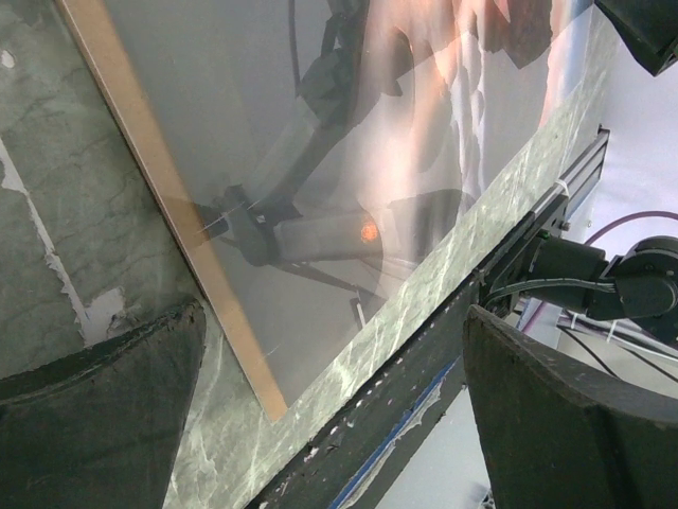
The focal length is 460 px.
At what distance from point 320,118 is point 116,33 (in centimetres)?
7.4

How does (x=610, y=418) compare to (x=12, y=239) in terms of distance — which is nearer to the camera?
(x=610, y=418)

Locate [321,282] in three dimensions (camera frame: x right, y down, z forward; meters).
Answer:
(-0.007, 0.012, 0.199)

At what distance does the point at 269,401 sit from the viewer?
197 mm

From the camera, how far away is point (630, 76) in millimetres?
554

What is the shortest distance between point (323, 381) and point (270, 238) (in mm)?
94

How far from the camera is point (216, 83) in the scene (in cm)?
13.2

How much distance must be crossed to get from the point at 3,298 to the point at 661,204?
71.3 centimetres

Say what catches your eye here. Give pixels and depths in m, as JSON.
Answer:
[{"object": "black rail", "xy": [497, 276], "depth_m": 0.374}]

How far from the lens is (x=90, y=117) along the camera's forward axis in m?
0.11

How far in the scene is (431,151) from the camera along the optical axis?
23.7 centimetres

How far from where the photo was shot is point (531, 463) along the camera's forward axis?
8.9cm

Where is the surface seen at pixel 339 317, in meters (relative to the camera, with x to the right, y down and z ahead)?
(0.000, 0.030, 0.217)

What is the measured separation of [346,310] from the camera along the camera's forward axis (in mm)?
220

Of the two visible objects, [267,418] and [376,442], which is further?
[376,442]

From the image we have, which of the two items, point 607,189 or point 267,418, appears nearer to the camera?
point 267,418

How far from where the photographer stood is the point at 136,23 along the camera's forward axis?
11.1cm

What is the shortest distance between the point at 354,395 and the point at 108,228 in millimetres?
181
